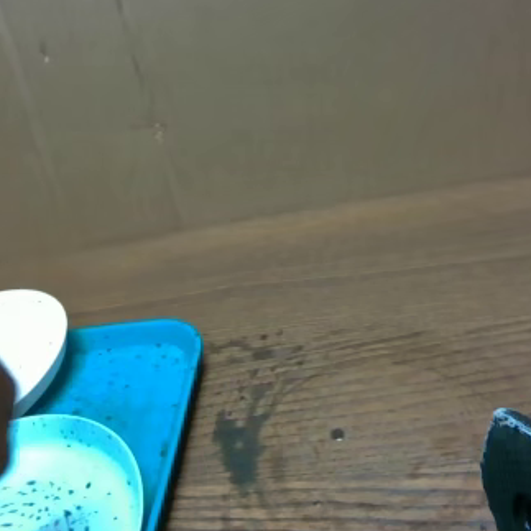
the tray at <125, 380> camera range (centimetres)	40.8
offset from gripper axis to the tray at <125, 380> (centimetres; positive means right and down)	-7.8, 19.6
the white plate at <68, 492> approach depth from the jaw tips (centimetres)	15.4
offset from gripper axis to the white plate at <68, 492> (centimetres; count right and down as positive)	-9.5, 19.7
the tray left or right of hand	left
